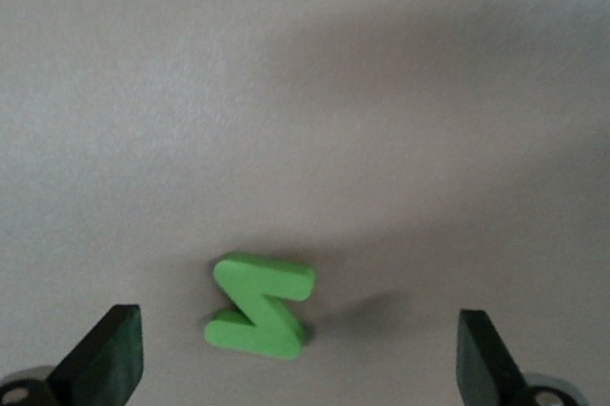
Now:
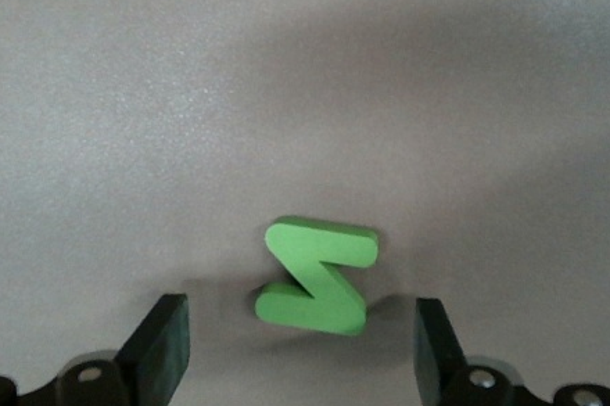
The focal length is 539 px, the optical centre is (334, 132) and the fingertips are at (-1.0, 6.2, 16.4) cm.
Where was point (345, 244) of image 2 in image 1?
[285, 280]
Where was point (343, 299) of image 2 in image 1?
[281, 328]
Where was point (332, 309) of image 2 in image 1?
[271, 336]
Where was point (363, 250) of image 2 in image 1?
[300, 285]
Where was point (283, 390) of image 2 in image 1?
[229, 403]
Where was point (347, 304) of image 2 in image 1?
[285, 332]
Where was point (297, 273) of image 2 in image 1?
[241, 304]
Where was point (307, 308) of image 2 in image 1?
[249, 334]
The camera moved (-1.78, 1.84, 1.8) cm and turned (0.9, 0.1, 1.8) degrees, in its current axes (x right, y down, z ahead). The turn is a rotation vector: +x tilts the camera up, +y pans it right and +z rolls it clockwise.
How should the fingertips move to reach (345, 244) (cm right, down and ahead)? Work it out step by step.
Same point in image 1: (285, 280)
Lens distortion: small
With the camera's turn undone = (285, 280) rotated by (-0.9, -0.1, -1.8) degrees = (289, 291)
Disparity in x = 289 - 345 = -56 px
Pixels from centre = 289 - 334 = -45 px
Depth = (focal length * move right - pixels from centre * move ahead) / disparity = (539 * (-1.78) - (-45) * 1.8) / (-56) = (-959.42 - (-81)) / (-56) = -878.42 / (-56) = 15.7 cm
Right of the camera = (x - centre x) * depth / focal length = (345 - 334) * 15.7 / 539 = 0.3 cm
Down from the camera = (y - centre y) * depth / focal length = (244 - 132) * 15.7 / 539 = 3.3 cm
Offset = (right, down, depth) - fingertips = (0.3, 3.3, 15.7) - (-1.0, 6.2, 16.4) = (1.3, -2.9, -0.7) cm
If I closed now, would that point be between the fingertips? no
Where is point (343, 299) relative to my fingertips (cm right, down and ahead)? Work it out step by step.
Same point in image 1: (281, 328)
Lens distortion: small
With the camera's turn undone = (281, 328) rotated by (-0.9, -0.1, -1.8) degrees = (286, 339)
Disparity in x = 286 - 343 = -57 px
Pixels from centre = 286 - 334 = -48 px
Depth = (focal length * move right - pixels from centre * move ahead) / disparity = (539 * (-1.78) - (-48) * 1.8) / (-57) = (-959.42 - (-86.4)) / (-57) = -873.02 / (-57) = 15.3 cm
Right of the camera = (x - centre x) * depth / focal length = (343 - 334) * 15.3 / 539 = 0.3 cm
Down from the camera = (y - centre y) * depth / focal length = (299 - 132) * 15.3 / 539 = 4.7 cm
Offset = (right, down, depth) - fingertips = (0.3, 4.7, 15.3) - (-1.0, 6.2, 16.4) = (1.3, -1.5, -1.1) cm
If I closed now, would that point be between the fingertips? maybe
